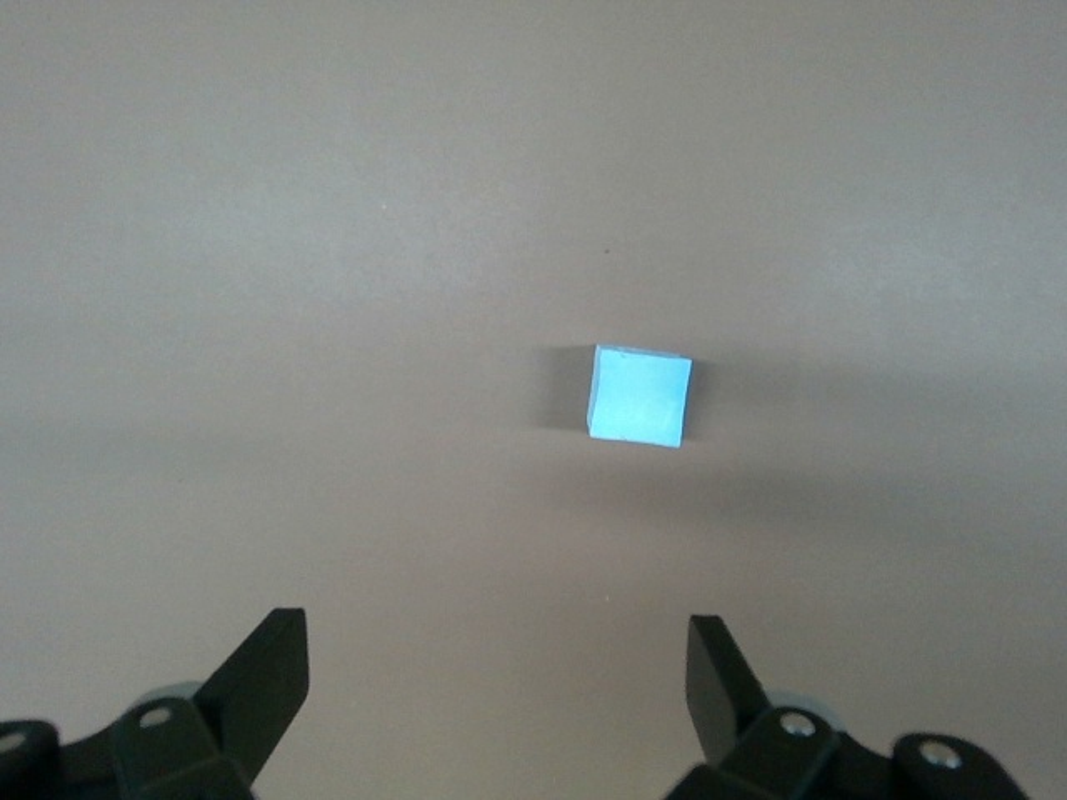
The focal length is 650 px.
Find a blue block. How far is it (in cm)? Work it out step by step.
Position in the image: (639, 390)
Endpoints: (590, 390), (685, 402)
Span in pixels = √((685 − 590)² + (402 − 390)²) = 96 px
Real span ≈ 6.4 cm
Depth = focal length × real span ÷ span in pixels = 650 × 6.4 ÷ 96 = 43.3 cm
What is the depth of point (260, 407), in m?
0.501
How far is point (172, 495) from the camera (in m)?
0.515
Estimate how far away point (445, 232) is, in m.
0.476
